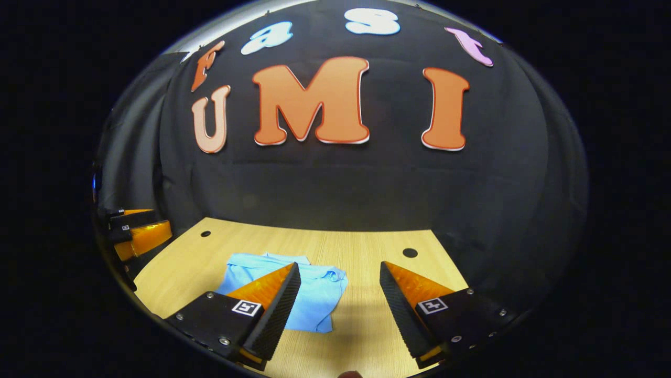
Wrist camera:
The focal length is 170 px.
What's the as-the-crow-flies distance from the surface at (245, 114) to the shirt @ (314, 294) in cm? 47.2 cm
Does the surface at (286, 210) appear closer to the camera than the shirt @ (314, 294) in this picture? nope
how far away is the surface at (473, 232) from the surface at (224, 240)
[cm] 82.5 cm
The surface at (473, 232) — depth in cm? 42.6 cm
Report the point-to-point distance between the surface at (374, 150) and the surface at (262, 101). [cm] 28.0 cm
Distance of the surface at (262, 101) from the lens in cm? 29.0 cm
